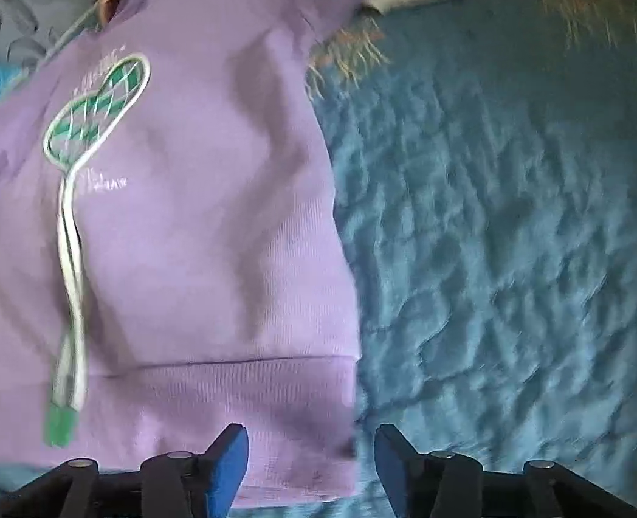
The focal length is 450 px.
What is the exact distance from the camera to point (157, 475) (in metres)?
0.08

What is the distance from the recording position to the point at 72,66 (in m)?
0.45

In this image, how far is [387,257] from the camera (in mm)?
213

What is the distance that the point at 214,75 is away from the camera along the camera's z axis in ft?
1.04

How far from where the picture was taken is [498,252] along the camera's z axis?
0.19 meters

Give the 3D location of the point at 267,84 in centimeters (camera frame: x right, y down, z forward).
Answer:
(-3.3, -11.7, 28.5)

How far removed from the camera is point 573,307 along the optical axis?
167 mm

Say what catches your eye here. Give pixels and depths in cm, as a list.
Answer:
- blue quilt (556, 211): 18.6 cm

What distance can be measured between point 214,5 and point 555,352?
360mm

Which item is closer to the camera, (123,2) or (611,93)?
(611,93)

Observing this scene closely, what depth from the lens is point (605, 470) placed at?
0.14m

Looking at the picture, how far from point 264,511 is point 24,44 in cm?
85.5

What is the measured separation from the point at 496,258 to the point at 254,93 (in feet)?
0.62

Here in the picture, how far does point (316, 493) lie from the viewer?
0.17 m

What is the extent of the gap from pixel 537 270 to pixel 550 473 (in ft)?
0.39

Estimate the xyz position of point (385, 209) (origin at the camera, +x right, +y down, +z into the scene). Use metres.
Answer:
(0.033, -0.025, 0.225)

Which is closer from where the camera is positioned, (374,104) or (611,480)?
(611,480)
